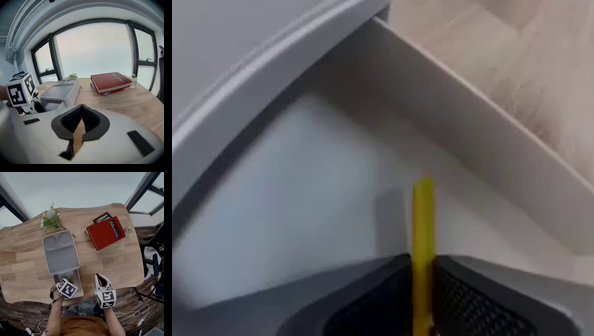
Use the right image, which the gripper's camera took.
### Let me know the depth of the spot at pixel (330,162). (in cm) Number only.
11.9

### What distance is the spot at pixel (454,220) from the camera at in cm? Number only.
12.0

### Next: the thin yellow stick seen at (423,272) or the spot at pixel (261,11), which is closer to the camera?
spot at pixel (261,11)

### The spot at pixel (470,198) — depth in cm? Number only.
12.4

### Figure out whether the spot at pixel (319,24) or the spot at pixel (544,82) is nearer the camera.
spot at pixel (319,24)

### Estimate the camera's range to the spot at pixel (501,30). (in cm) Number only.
19.2

